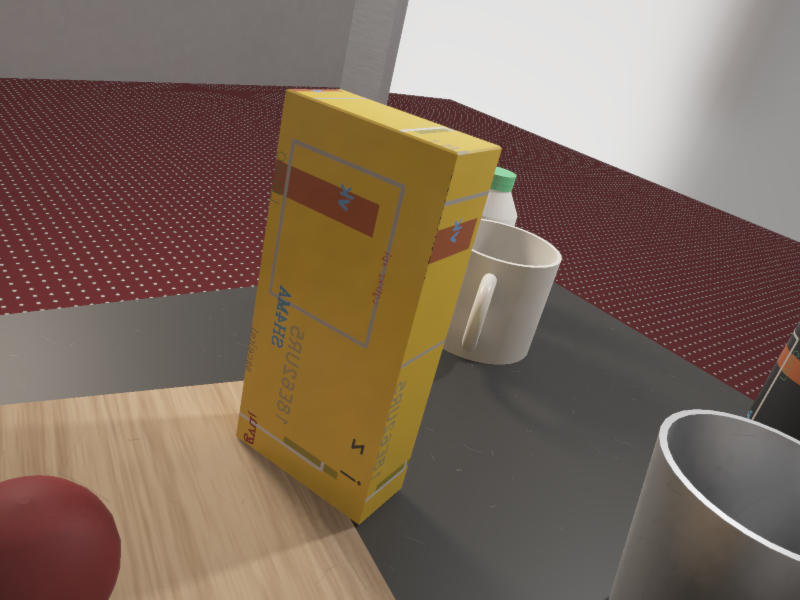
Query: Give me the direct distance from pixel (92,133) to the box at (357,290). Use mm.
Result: 2997 mm
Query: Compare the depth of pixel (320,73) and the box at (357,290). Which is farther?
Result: pixel (320,73)
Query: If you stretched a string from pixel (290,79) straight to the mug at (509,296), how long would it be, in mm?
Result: 4876 mm
